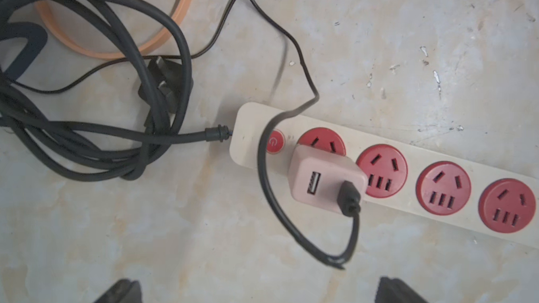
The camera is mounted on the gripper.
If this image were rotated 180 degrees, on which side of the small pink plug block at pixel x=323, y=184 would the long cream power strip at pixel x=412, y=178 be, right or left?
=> left
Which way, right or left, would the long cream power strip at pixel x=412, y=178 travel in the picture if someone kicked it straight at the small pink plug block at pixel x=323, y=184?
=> left
